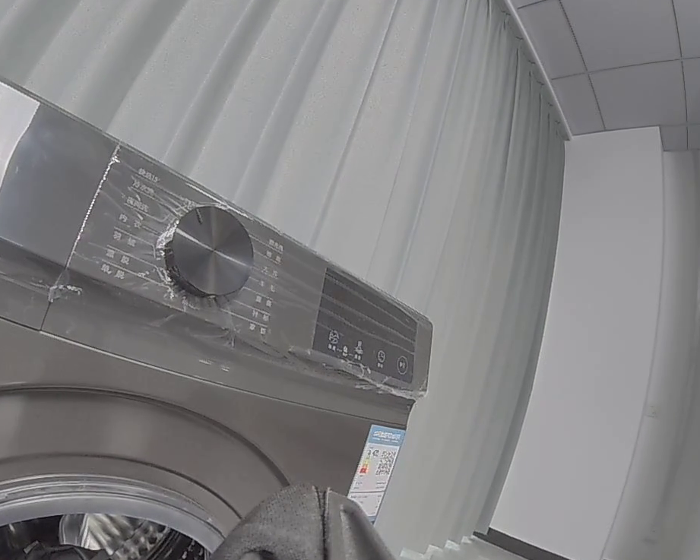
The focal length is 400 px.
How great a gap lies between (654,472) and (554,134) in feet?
7.704

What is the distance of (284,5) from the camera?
37.72 inches

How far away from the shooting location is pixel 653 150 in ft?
8.011

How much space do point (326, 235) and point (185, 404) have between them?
87.1 centimetres

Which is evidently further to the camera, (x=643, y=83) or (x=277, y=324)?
(x=643, y=83)

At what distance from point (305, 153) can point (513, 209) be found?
1415 millimetres

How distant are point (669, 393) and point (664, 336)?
0.354 metres

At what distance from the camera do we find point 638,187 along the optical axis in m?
2.442

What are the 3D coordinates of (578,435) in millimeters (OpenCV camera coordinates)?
(1382, 913, 2113)

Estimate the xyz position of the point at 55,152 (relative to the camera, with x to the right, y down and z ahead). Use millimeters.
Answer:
(-168, -75, 185)

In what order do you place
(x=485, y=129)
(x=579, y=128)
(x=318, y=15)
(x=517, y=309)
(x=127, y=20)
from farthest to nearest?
(x=579, y=128)
(x=517, y=309)
(x=485, y=129)
(x=318, y=15)
(x=127, y=20)

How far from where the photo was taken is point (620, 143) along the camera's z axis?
262.7 cm

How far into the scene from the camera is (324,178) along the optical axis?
1080 millimetres

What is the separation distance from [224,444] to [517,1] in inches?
107.04

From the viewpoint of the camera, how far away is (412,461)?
4.961 feet

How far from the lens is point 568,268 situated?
2535mm

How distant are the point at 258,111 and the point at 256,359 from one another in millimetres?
810

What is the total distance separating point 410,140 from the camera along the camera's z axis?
135.6cm

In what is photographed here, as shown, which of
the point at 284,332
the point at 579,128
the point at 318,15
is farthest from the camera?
the point at 579,128

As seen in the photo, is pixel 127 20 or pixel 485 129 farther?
pixel 485 129

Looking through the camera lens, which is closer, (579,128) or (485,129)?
(485,129)

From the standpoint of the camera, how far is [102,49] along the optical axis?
0.624 metres

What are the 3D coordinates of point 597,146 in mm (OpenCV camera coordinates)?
(1929, -1031, 2731)
